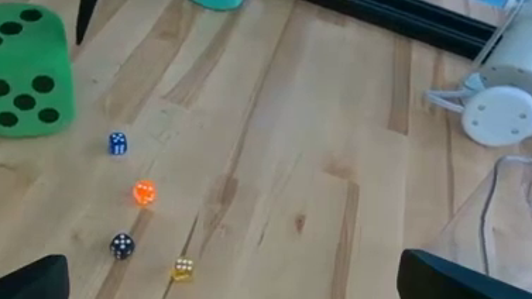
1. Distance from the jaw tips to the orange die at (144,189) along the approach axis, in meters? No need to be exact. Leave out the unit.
0.25
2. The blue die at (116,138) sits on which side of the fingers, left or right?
left
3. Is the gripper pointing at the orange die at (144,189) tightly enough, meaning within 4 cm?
No
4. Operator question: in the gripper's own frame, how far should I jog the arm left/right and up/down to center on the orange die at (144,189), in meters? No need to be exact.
0.06 to the left, then 0.07 down
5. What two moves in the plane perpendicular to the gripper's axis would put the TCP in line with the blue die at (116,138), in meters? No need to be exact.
0.08 to the left, then 0.03 down
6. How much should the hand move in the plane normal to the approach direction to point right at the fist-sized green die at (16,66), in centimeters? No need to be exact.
15 to the left, then 3 up
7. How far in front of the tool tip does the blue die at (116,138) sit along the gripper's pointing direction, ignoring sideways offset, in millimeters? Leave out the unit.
291
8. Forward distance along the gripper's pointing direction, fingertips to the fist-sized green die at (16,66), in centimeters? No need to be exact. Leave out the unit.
25
